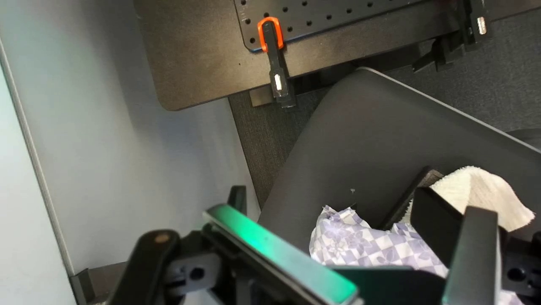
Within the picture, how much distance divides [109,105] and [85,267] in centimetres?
27.1

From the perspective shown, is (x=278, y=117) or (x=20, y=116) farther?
(x=278, y=117)

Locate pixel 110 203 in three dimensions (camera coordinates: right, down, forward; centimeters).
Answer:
(-24.7, 7.5, 47.6)

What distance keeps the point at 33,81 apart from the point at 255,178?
1.025 meters

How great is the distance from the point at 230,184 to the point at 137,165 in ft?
1.718

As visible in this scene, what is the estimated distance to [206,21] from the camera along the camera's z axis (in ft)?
1.432

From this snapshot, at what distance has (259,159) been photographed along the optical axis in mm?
1365

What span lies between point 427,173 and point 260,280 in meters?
0.405

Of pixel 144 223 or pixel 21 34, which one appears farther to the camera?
pixel 144 223

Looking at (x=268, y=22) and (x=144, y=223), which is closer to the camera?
(x=268, y=22)

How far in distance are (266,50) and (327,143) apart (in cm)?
16.1

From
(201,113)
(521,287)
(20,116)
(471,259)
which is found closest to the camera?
(471,259)

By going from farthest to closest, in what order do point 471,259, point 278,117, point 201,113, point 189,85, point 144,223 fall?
1. point 278,117
2. point 201,113
3. point 144,223
4. point 189,85
5. point 471,259

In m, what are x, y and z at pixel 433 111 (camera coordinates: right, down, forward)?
(0.226, -0.059, 0.433)

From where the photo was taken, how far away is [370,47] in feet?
1.311

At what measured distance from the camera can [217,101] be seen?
1.193 metres

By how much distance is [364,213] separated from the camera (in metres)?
0.468

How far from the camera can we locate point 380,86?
440 millimetres

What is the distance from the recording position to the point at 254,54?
0.428m

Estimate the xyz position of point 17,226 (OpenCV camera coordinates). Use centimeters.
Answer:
(-27.2, 7.7, 33.1)

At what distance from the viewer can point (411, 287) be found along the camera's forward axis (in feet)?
0.282

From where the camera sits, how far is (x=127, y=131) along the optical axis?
566mm

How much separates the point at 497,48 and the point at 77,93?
1276mm
